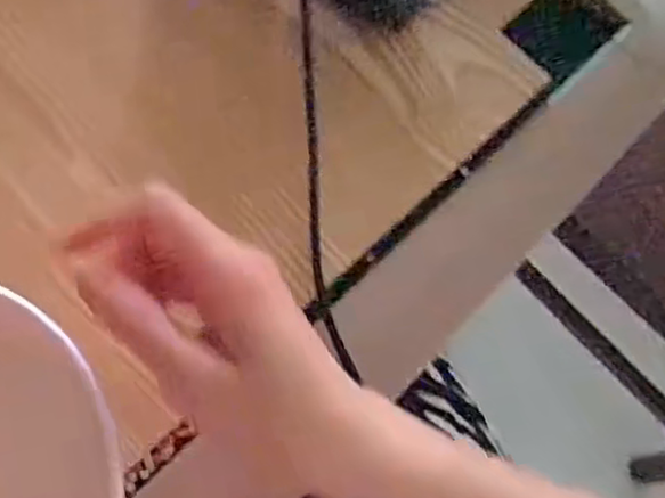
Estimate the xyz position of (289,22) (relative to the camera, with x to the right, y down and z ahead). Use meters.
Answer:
(-0.025, -0.134, 0.459)

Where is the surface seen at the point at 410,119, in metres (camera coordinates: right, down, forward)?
(0.043, -0.078, 0.482)

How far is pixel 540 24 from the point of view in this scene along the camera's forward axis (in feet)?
1.659

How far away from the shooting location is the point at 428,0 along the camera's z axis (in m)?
0.488

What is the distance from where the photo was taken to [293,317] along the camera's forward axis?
29.8 cm

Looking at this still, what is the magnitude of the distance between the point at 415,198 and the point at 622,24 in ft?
0.544

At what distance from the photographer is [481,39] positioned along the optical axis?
494 millimetres

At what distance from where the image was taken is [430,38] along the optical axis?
0.489m

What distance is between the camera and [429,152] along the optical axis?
480 millimetres

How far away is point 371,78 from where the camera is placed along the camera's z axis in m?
0.485

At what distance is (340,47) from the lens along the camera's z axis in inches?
18.99

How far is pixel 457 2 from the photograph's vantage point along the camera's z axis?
1.616ft

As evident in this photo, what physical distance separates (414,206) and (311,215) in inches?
2.71

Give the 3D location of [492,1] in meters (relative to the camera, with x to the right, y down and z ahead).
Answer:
(0.092, -0.150, 0.498)
